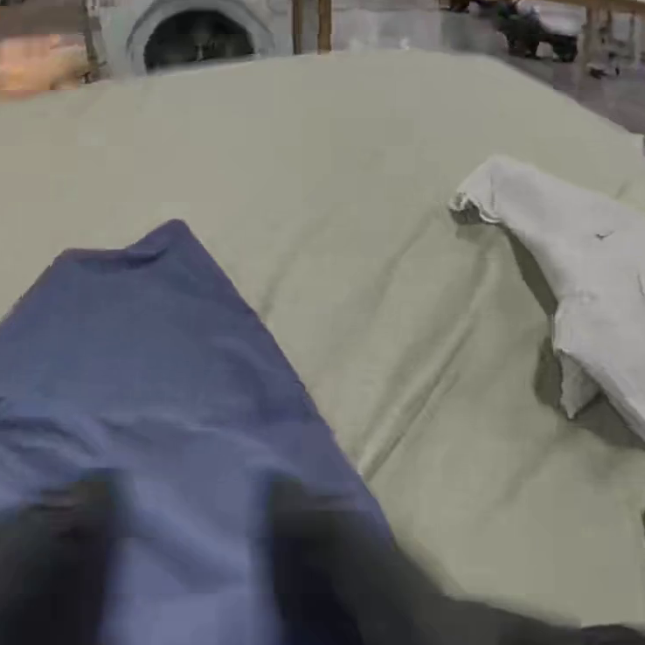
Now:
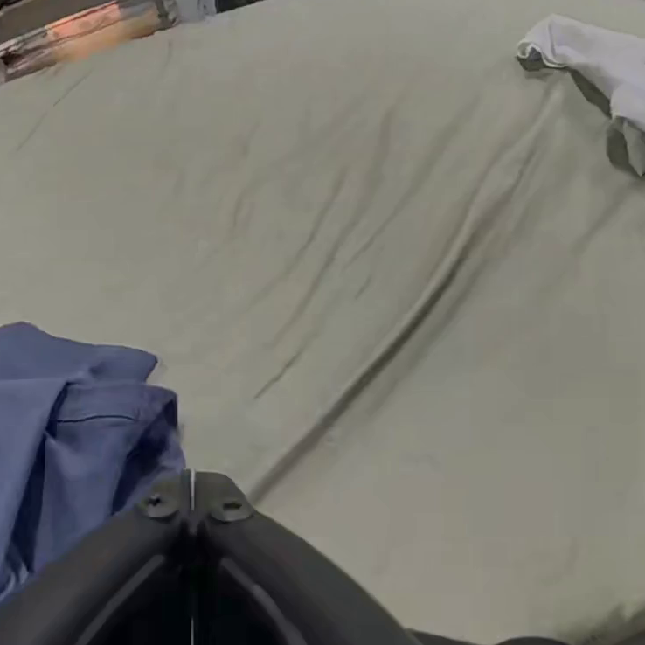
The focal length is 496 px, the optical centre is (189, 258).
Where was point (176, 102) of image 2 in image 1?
[51, 201]
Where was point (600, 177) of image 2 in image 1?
[523, 414]
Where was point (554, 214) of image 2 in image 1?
[454, 474]
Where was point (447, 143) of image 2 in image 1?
[342, 336]
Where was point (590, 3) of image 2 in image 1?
[540, 128]
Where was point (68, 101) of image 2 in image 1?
out of view
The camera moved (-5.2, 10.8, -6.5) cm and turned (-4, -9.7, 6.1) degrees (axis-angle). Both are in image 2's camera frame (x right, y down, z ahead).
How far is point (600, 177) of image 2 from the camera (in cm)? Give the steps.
Match in image 1: (523, 414)
Lens distortion: too large to triangulate
Depth by eye ≈ 26.9 cm
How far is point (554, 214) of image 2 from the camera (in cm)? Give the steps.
Match in image 1: (454, 474)
Lens distortion: too large to triangulate
Depth by eye ≈ 26.4 cm
